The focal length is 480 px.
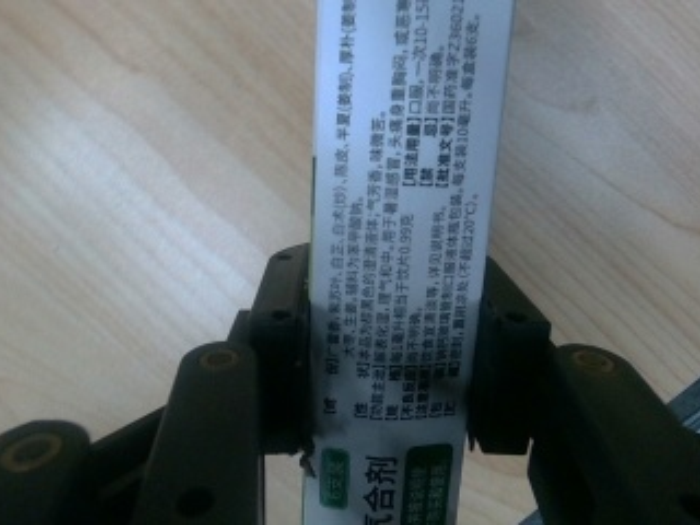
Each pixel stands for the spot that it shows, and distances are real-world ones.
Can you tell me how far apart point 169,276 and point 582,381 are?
0.143 meters

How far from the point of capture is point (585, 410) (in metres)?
0.064

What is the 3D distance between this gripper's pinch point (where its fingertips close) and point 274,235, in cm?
6.6

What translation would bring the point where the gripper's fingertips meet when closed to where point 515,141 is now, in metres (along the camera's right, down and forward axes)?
(0.052, -0.048, 0.051)

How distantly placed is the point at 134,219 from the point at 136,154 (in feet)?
0.075

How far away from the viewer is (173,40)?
151 mm

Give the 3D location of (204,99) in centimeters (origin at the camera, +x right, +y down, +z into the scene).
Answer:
(-4.9, -5.4, 15.6)

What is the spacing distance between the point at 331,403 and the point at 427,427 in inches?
0.69

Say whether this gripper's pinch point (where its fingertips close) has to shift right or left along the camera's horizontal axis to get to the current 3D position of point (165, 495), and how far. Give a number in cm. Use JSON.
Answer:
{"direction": "left", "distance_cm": 2.3}

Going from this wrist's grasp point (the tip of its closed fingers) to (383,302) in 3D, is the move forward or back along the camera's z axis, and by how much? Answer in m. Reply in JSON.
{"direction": "back", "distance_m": 0.031}

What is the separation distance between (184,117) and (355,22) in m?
0.104

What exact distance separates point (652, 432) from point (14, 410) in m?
0.214

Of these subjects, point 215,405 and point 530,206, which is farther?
point 530,206

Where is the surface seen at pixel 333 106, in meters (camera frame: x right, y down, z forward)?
(-0.003, -0.025, 0.074)

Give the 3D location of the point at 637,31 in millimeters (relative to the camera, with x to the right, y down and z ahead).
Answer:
(92, -74, 156)

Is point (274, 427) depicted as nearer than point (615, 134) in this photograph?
Yes

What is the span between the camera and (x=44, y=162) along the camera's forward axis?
160 millimetres

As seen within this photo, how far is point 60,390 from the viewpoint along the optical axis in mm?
181

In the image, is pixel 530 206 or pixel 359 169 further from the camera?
pixel 530 206

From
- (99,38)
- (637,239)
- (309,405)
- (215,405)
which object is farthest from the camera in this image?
(637,239)

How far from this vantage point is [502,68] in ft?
0.243

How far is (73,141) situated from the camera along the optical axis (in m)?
0.158

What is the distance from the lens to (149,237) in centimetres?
16.7

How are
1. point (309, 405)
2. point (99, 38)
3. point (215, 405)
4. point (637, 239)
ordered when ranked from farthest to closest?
point (637, 239), point (99, 38), point (309, 405), point (215, 405)

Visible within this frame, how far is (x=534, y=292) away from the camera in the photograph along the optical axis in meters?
0.177

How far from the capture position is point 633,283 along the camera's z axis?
177 millimetres

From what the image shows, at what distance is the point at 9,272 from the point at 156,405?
7.4 centimetres
